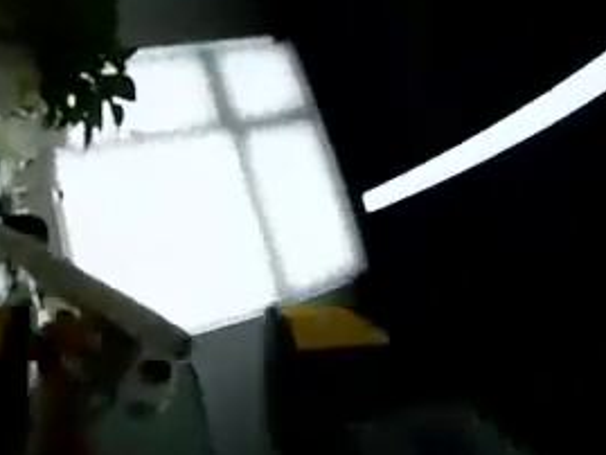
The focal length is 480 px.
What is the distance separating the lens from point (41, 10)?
0.81 m

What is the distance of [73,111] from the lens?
0.95 metres

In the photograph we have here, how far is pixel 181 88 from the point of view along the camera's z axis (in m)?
2.78

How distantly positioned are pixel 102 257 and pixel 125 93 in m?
1.67

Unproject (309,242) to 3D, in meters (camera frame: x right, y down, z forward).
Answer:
(0.046, 0.096, 3.093)

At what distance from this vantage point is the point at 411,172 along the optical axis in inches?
95.09

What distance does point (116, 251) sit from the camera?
2.48m

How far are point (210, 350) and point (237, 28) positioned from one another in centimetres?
210.1

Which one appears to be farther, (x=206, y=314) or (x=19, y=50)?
(x=206, y=314)

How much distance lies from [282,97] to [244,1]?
0.76m

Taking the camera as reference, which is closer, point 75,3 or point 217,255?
point 75,3

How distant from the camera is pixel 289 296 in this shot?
9.752ft

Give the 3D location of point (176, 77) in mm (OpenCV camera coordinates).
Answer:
(-783, -939, 2769)

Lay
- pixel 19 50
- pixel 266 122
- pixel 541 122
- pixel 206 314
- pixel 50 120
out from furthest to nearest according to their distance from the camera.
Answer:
1. pixel 266 122
2. pixel 206 314
3. pixel 541 122
4. pixel 50 120
5. pixel 19 50

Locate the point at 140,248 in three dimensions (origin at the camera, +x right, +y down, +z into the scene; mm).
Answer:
(-898, 137, 2550)

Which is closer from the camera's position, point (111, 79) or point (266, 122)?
point (111, 79)

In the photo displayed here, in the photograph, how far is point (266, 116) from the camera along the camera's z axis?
119.99 inches

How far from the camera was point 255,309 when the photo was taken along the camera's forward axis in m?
2.84

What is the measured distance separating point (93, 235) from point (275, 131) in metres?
1.35

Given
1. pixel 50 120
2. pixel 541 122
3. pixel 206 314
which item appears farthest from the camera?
pixel 206 314

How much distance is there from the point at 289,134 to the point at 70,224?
152.3cm

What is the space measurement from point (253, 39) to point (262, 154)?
0.82 metres

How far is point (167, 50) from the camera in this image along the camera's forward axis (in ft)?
8.97
